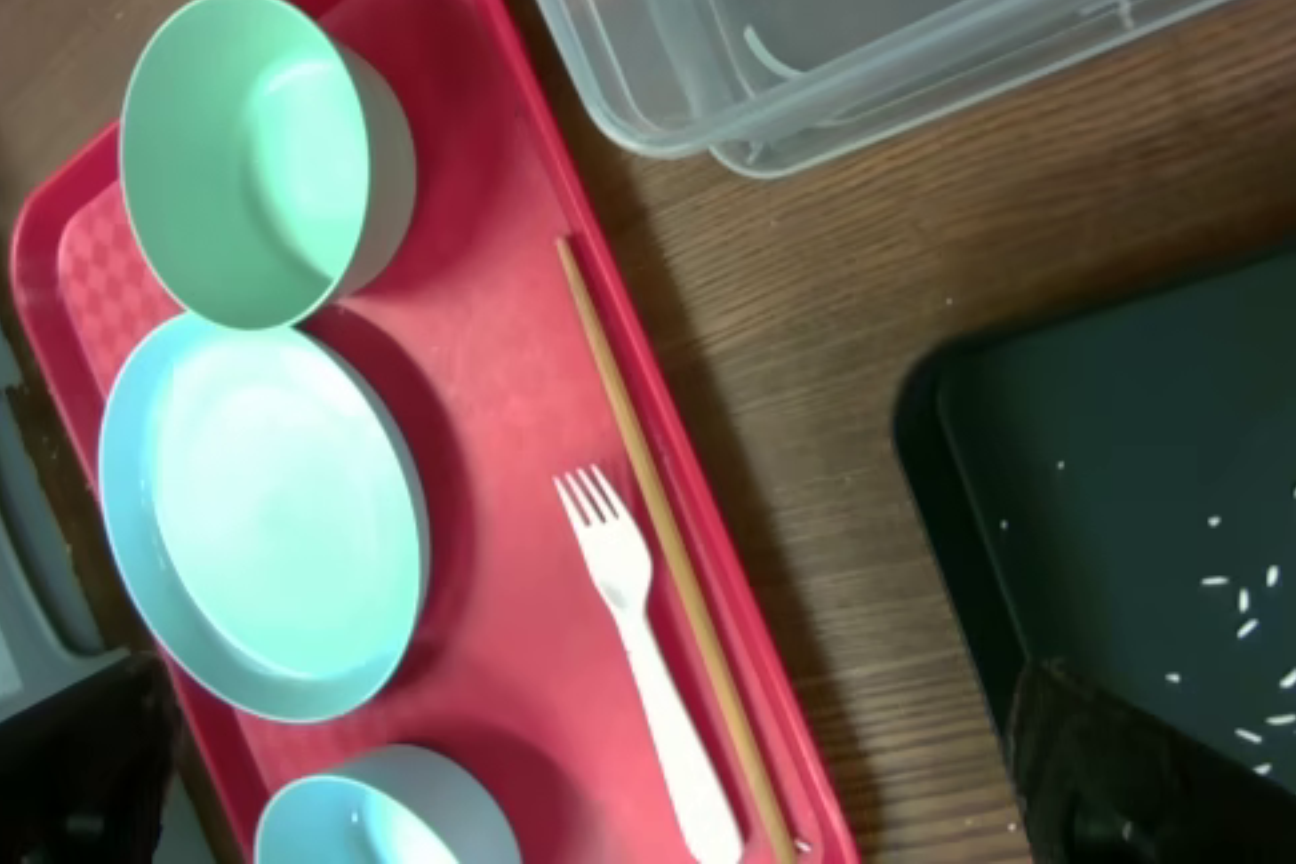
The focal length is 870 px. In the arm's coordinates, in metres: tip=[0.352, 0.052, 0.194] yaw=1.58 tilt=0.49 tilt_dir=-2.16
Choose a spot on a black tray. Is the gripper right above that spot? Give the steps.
Black tray: pixel (1113, 422)
Spot straight below the gripper: (848, 399)
Error right in the image ≈ 0.074 m
Error up in the image ≈ -0.001 m
Image right, in the arm's axes = (cos(yaw), sin(yaw)) = (cos(1.58), sin(1.58)) = (-0.009, 1.000)
Image up, in the arm's axes = (-sin(yaw), cos(yaw)) = (-1.000, -0.009)
Move = error right × image right + error up × image up = 0.074 × (-0.009, 1.000) + (-0.001) × (-1.000, -0.009) = (0.000, 0.074) m
Goal = tip + move = (0.352, 0.052) + (0.000, 0.074) = (0.352, 0.126) m
Distance to move = √(0.000² + 0.074²) = 0.074 m
Lined up (within 0.02 m)? 0.074 ≥ 0.02, so no
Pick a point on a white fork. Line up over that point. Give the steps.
White fork: pixel (609, 534)
Spot straight below the gripper: (848, 399)
Error right in the image ≈ -0.080 m
Error up in the image ≈ -0.055 m
Image right, in the arm's axes = (cos(yaw), sin(yaw)) = (cos(1.58), sin(1.58)) = (-0.009, 1.000)
Image up, in the arm's axes = (-sin(yaw), cos(yaw)) = (-1.000, -0.009)
Move = error right × image right + error up × image up = -0.080 × (-0.009, 1.000) + (-0.055) × (-1.000, -0.009) = (0.056, -0.080) m
Goal = tip + move = (0.352, 0.052) + (0.056, -0.080) = (0.408, -0.028) m
Distance to move = √(0.056² + (-0.080)²) = 0.098 m
Lined up already (within 0.02 m)? 0.098 ≥ 0.02, so no
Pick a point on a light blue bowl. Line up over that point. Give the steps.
Light blue bowl: pixel (324, 809)
Spot straight below the gripper: (848, 399)
Error right in the image ≈ -0.203 m
Error up in the image ≈ -0.190 m
Image right, in the arm's axes = (cos(yaw), sin(yaw)) = (cos(1.58), sin(1.58)) = (-0.009, 1.000)
Image up, in the arm's axes = (-sin(yaw), cos(yaw)) = (-1.000, -0.009)
Move = error right × image right + error up × image up = -0.203 × (-0.009, 1.000) + (-0.190) × (-1.000, -0.009) = (0.192, -0.201) m
Goal = tip + move = (0.352, 0.052) + (0.192, -0.201) = (0.544, -0.149) m
Distance to move = √(0.192² + (-0.201)²) = 0.278 m
Lined up already (within 0.02 m)? 0.278 ≥ 0.02, so no
